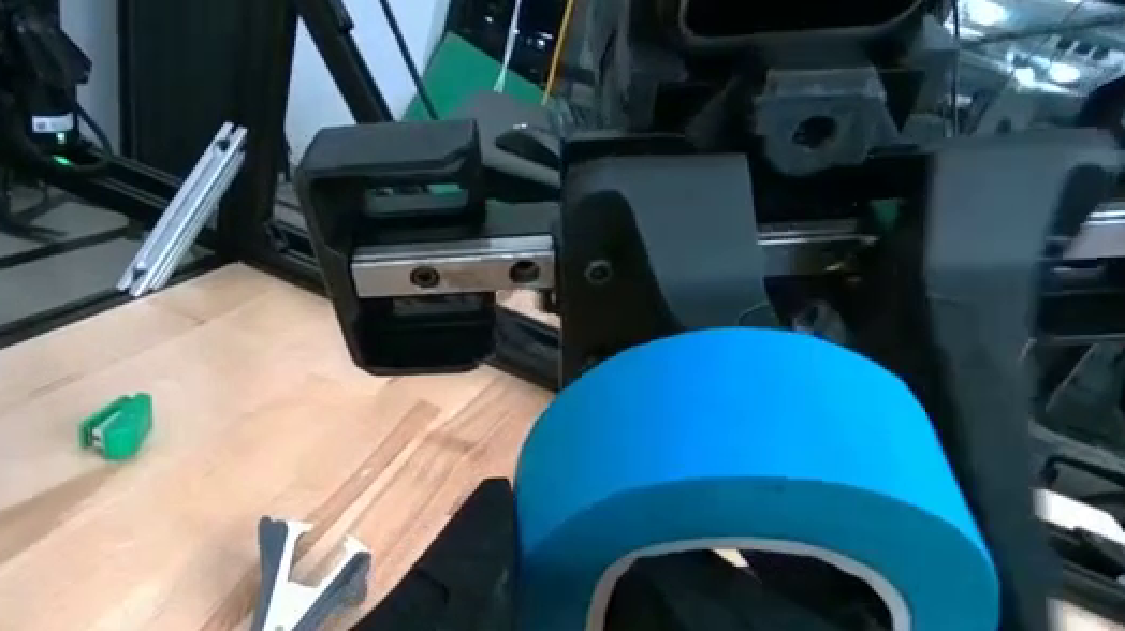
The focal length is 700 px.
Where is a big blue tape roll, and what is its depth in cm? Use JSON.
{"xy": [739, 438], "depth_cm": 7.5}
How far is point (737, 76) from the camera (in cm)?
13.5
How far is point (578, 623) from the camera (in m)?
0.087
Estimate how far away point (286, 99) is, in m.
0.535
